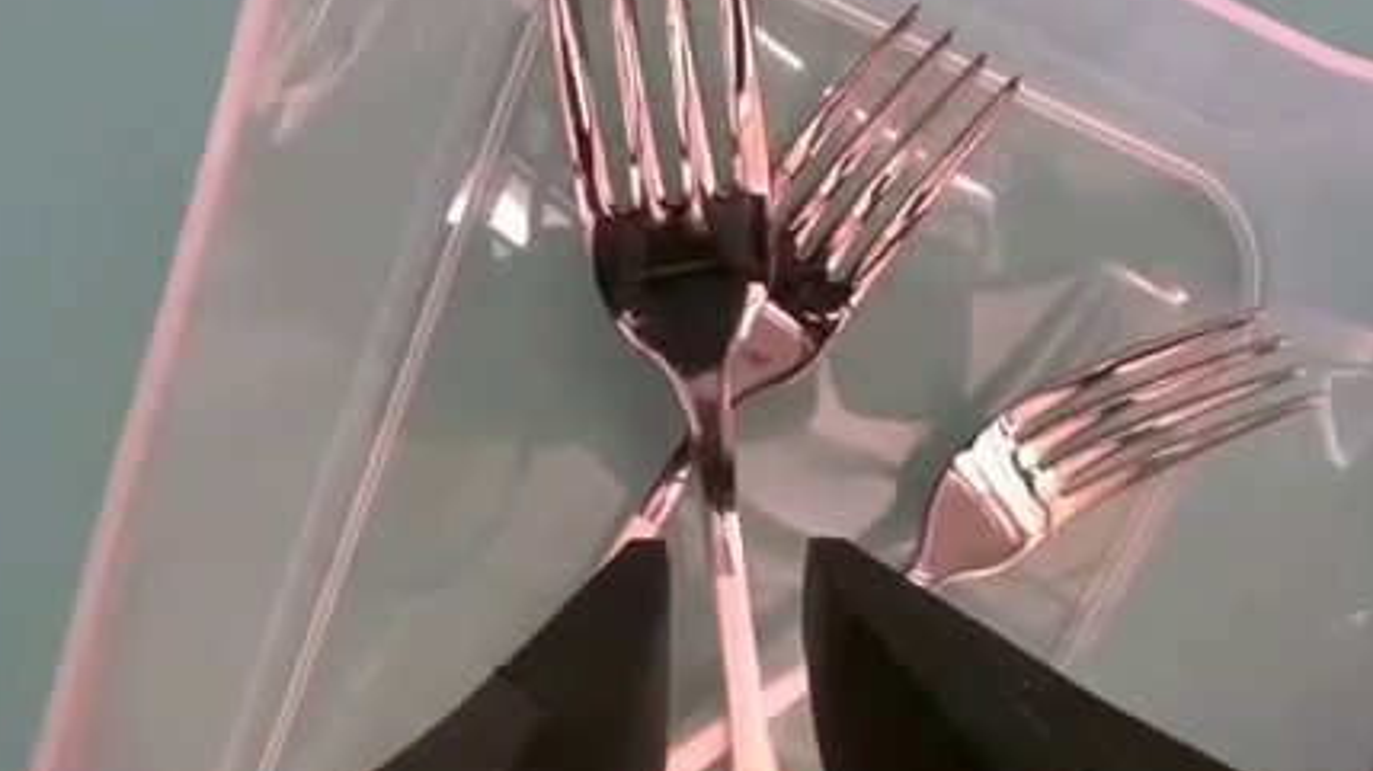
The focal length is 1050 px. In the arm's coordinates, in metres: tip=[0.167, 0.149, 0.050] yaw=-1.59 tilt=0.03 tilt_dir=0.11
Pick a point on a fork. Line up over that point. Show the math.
Fork: at (1166, 401)
Going straight down, the gripper lands at: (730, 411)
Gap right in the image ~ 0.069 m
Gap up in the image ~ 0.001 m
Image right, in the arm's axes = (cos(yaw), sin(yaw)) = (cos(-1.59), sin(-1.59)) = (-0.019, -1.000)
Image up, in the arm's axes = (-sin(yaw), cos(yaw)) = (1.000, -0.019)
Move = gap right * image right + gap up * image up = 0.069 * (-0.019, -1.000) + 0.001 * (1.000, -0.019) = (0.000, -0.069) m
New position = tip + move = (0.167, 0.149) + (0.000, -0.069) = (0.167, 0.080) m
Distance to move = sqrt(0.000**2 + (-0.069)**2) = 0.069 m
Lined up before the move (within 0.02 m)? 0.069 >= 0.02, so no
